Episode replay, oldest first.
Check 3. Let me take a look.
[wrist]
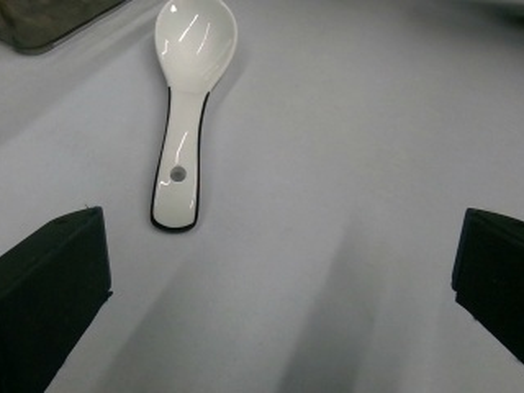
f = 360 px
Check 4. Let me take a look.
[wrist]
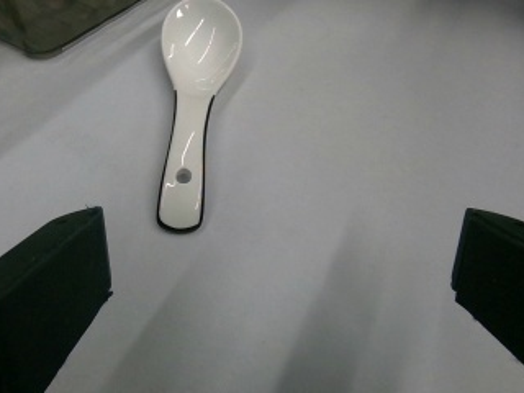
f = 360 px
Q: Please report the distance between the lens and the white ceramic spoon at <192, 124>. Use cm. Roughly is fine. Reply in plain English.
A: The camera is 15 centimeters from the white ceramic spoon at <192, 124>.
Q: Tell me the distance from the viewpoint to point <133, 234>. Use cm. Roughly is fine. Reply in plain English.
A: The camera is 13 centimeters from point <133, 234>.
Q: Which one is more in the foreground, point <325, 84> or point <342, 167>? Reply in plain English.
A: It's point <342, 167>.
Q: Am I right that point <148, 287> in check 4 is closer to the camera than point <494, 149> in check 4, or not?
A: yes
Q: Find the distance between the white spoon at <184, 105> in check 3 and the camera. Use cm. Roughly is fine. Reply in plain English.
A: Close to 15 centimeters.
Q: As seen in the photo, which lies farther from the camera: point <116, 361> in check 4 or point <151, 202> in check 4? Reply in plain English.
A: Point <151, 202> in check 4.
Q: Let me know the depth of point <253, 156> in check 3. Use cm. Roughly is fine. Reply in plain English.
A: It's about 16 centimeters away.
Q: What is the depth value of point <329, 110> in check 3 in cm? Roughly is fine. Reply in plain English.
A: It's 19 centimeters away.
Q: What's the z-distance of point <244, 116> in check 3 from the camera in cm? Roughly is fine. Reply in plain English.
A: The depth is 17 centimeters.
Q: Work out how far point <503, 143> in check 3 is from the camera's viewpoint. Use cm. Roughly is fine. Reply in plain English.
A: Approximately 20 centimeters.
